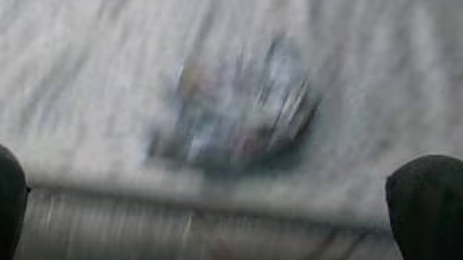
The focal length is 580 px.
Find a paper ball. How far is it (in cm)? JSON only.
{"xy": [240, 106], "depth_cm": 25.7}
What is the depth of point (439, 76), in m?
0.258
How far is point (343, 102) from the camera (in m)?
0.252
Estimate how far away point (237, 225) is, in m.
0.214
